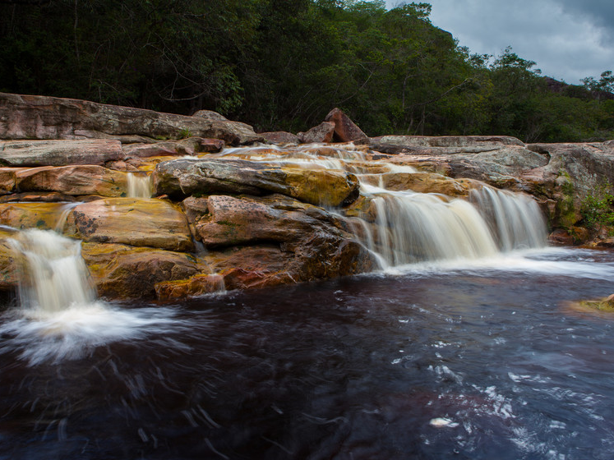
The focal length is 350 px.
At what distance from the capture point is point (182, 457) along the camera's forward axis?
6.23 ft

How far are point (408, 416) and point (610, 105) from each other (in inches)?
2594

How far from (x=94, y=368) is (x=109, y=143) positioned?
22.9 feet

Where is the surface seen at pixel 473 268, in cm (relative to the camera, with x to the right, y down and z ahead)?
(308, 71, 656)

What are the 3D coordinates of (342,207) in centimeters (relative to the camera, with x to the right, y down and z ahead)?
(68, -43, 681)

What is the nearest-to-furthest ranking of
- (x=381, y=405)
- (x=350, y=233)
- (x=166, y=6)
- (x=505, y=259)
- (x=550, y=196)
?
(x=381, y=405) < (x=350, y=233) < (x=505, y=259) < (x=550, y=196) < (x=166, y=6)

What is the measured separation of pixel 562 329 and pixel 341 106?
25.2 metres

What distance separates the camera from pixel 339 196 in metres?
6.72

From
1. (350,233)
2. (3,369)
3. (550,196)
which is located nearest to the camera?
(3,369)

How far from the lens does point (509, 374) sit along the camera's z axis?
2714 mm

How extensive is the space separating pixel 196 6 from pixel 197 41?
132 centimetres

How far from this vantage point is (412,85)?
30.9 m

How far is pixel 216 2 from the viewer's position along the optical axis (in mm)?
13598

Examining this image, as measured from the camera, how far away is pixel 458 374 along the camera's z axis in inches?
107

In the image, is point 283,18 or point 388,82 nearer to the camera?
point 283,18

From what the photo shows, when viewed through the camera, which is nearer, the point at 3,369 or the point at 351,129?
the point at 3,369

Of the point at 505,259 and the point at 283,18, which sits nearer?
the point at 505,259

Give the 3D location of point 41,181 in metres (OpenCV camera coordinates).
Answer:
(-4.59, -0.83, 6.08)

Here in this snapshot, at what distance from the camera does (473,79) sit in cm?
3086

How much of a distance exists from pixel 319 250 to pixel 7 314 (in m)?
4.00

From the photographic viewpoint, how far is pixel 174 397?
8.16ft

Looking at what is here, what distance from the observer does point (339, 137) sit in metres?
18.4

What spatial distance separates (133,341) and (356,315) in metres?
2.33
